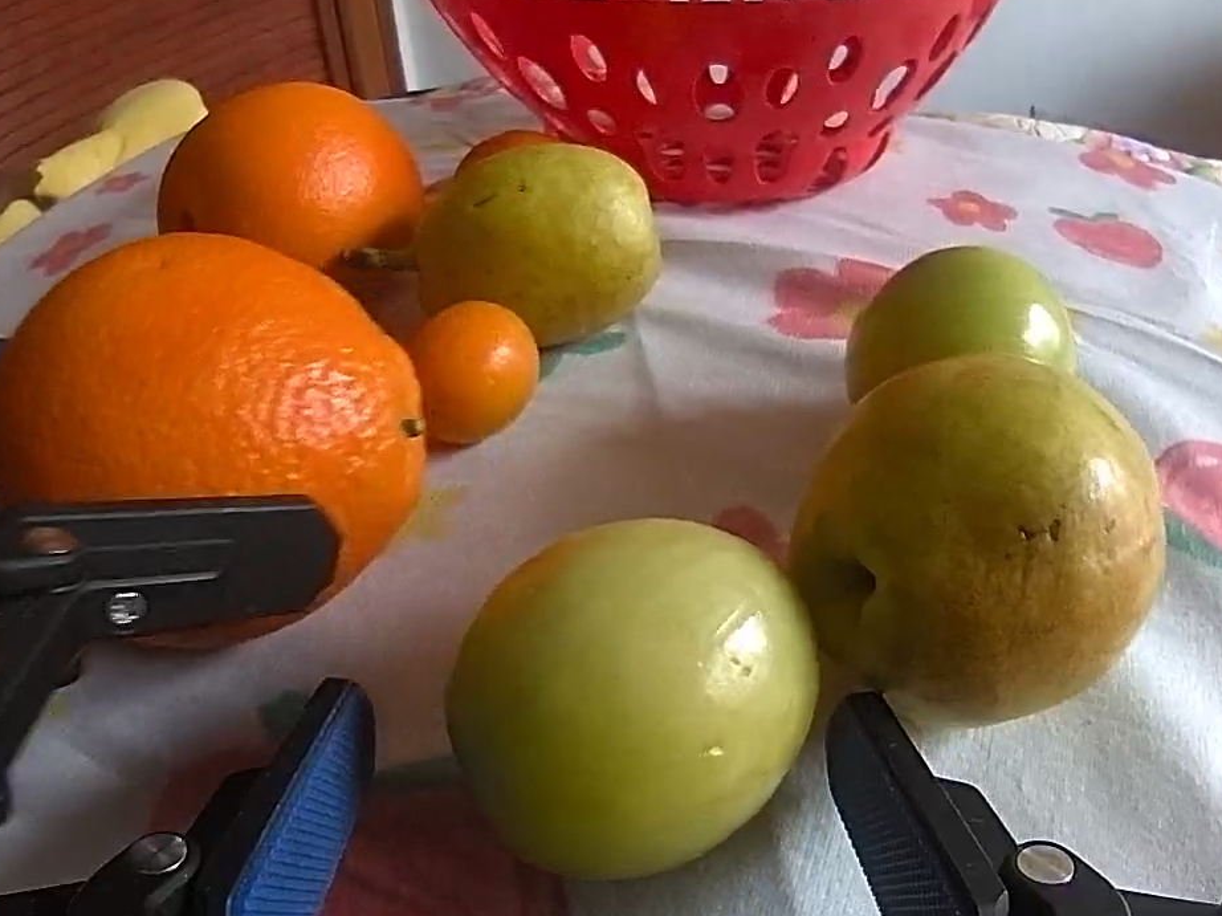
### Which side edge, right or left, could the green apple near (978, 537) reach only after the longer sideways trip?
Left

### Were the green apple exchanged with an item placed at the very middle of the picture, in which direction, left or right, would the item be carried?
Right

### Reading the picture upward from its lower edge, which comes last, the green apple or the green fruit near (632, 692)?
The green apple

